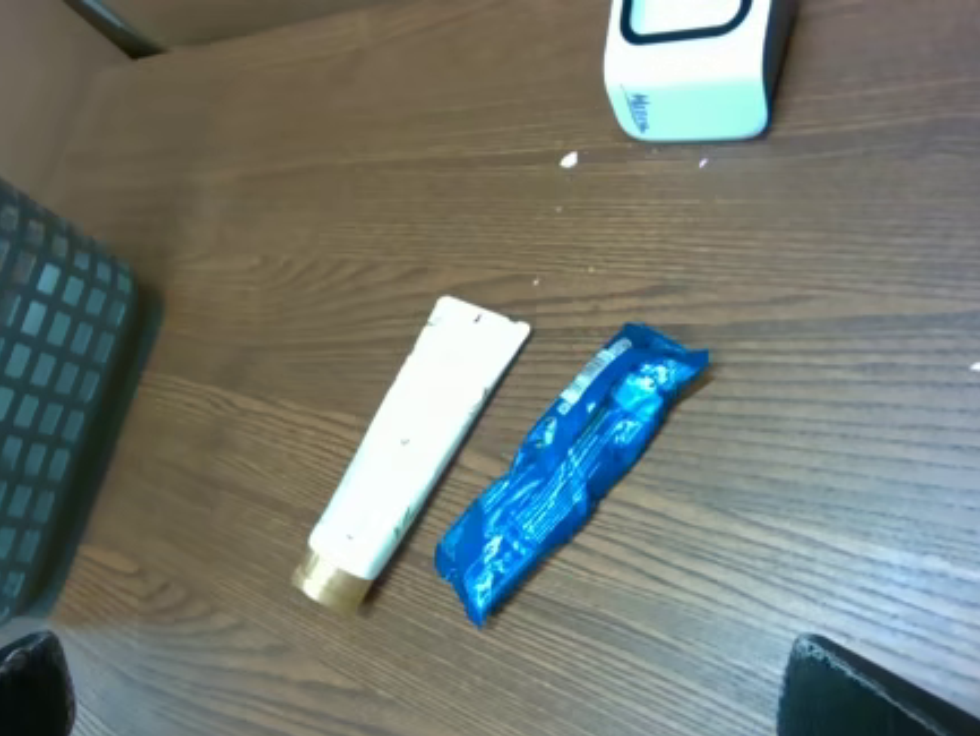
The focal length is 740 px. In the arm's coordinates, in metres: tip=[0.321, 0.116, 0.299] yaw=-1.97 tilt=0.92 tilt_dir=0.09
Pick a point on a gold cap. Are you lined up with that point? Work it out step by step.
Gold cap: at (333, 587)
Spot straight below the gripper: (767, 677)
Offset right in the image ≈ -0.235 m
Offset up in the image ≈ 0.051 m
Image right, in the arm's axes = (cos(yaw), sin(yaw)) = (cos(-1.97), sin(-1.97)) = (-0.389, -0.921)
Image up, in the arm's axes = (-sin(yaw), cos(yaw)) = (0.921, -0.389)
Move = offset right · image right + offset up · image up = -0.235 · (-0.389, -0.921) + 0.051 · (0.921, -0.389) = (0.138, 0.197) m
New position = tip + move = (0.321, 0.116) + (0.138, 0.197) = (0.459, 0.313) m
Distance to move = √(0.138² + 0.197²) = 0.241 m
Lined up (within 0.02 m)? 0.241 ≥ 0.02, so no
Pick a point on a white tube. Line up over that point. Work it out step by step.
White tube: at (469, 340)
Spot straight below the gripper: (767, 677)
Offset right in the image ≈ -0.149 m
Offset up in the image ≈ 0.204 m
Image right, in the arm's axes = (cos(yaw), sin(yaw)) = (cos(-1.97), sin(-1.97)) = (-0.389, -0.921)
Image up, in the arm's axes = (-sin(yaw), cos(yaw)) = (0.921, -0.389)
Move = offset right · image right + offset up · image up = -0.149 · (-0.389, -0.921) + 0.204 · (0.921, -0.389) = (0.246, 0.058) m
New position = tip + move = (0.321, 0.116) + (0.246, 0.058) = (0.567, 0.174) m
Distance to move = √(0.246² + 0.058²) = 0.253 m
Lined up before the move (within 0.02 m)? 0.253 ≥ 0.02, so no
